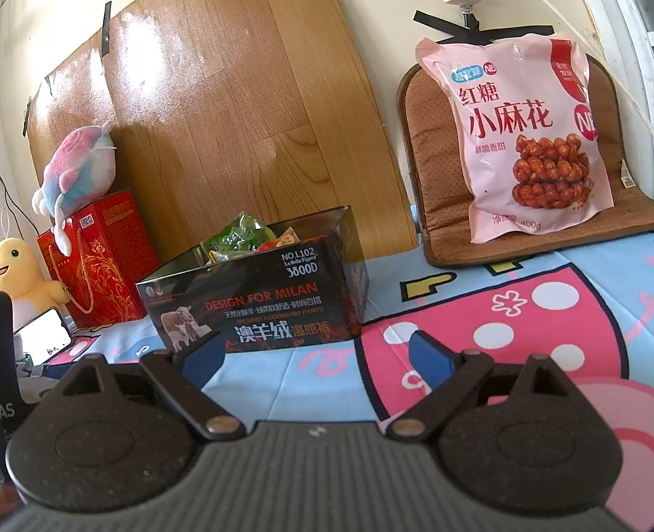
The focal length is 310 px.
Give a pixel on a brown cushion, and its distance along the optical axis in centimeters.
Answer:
(437, 159), 36.8 centimeters

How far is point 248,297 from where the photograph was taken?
238mm

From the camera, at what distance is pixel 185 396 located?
65 mm

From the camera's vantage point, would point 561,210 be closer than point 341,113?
Yes

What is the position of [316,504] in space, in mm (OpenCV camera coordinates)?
(-1, 36, 38)

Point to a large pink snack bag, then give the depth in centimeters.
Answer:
(522, 137), 25.4 centimeters

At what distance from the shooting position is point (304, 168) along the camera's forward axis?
1.344ft

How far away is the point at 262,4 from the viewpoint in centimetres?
30.5

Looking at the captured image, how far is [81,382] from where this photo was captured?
0.205ft

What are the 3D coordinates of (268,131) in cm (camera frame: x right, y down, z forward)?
(-7.7, -18.0, 38.7)

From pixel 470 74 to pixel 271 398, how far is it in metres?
0.35

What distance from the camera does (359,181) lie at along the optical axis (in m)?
0.41

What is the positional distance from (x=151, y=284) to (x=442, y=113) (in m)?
0.38

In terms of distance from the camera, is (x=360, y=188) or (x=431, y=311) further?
(x=360, y=188)

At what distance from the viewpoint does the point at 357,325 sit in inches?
9.39

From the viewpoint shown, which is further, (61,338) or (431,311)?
(61,338)

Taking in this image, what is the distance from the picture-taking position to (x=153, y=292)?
25.9cm

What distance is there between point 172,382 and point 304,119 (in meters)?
0.37

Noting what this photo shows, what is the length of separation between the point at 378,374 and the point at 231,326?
13.0 centimetres
